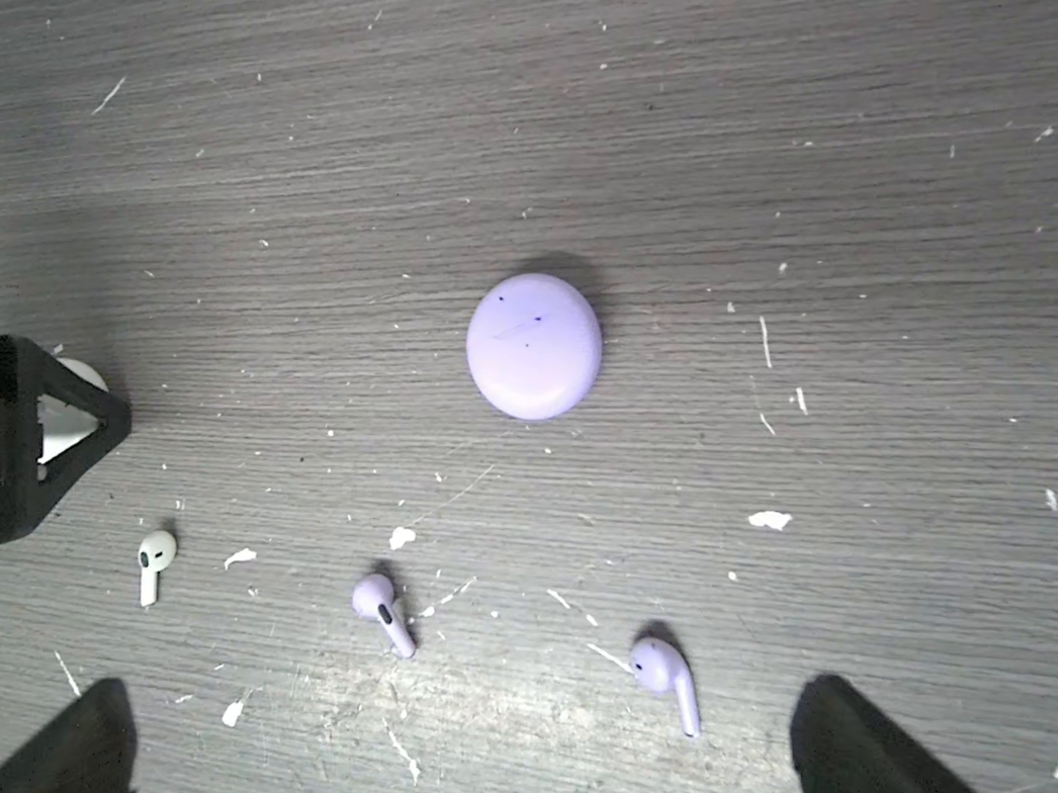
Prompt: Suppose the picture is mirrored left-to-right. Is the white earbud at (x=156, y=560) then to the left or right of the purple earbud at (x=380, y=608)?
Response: right

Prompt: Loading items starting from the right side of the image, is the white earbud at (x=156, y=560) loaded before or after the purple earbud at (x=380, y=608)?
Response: after

